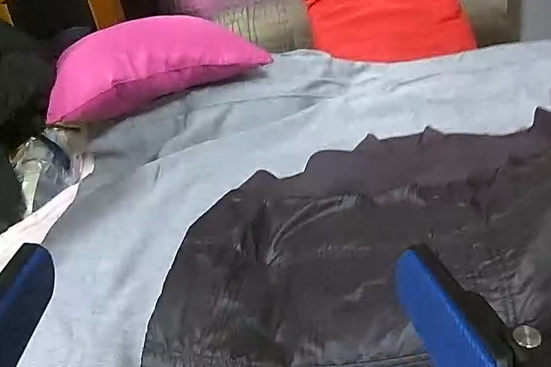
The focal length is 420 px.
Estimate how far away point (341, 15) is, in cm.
97.3
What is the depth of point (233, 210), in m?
0.447
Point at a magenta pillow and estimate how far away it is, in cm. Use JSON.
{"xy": [118, 69], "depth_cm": 70.0}
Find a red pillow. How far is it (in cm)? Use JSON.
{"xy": [382, 1], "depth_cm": 94.0}
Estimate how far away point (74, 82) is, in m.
0.693
